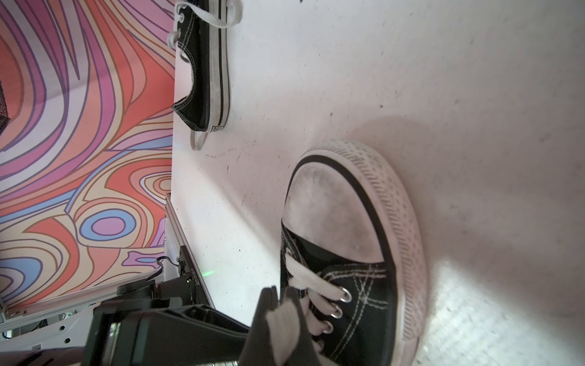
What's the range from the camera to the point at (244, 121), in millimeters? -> Roughly 238 mm
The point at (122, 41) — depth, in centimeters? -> Roughly 42.4 cm
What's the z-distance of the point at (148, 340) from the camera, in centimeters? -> Roughly 10.8 cm
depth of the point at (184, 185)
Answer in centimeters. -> Roughly 45.3 cm
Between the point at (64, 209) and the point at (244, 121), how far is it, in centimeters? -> Roughly 56.0 cm
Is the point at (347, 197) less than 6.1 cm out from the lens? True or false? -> False
